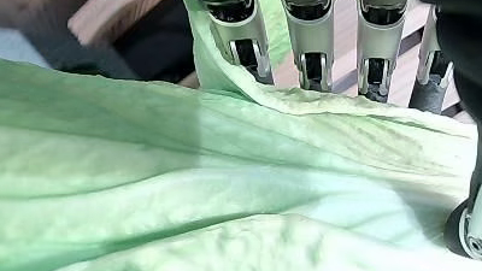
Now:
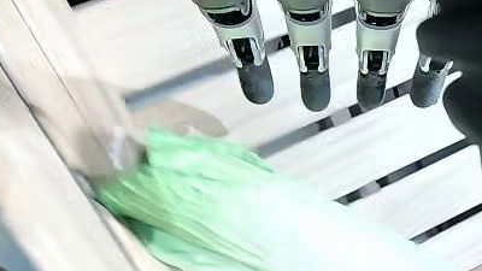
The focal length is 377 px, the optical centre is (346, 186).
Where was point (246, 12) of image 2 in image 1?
on the gripper
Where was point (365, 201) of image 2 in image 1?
out of view
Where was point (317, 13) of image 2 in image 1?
on the gripper
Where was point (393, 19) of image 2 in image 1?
on the gripper
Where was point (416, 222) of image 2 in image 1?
out of view
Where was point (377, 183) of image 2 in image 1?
out of view
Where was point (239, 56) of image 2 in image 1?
on the gripper
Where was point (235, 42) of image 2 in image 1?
on the gripper
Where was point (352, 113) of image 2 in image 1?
out of view
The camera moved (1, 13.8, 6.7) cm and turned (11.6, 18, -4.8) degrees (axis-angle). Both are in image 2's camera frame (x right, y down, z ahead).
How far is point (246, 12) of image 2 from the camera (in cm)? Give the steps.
Same point in image 1: it moves with the camera, so can't triangulate
Depth by eye ≈ 12.0 cm
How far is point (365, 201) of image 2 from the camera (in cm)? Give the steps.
Same point in image 1: out of view, so can't triangulate
Depth by eye ≈ 38.7 cm
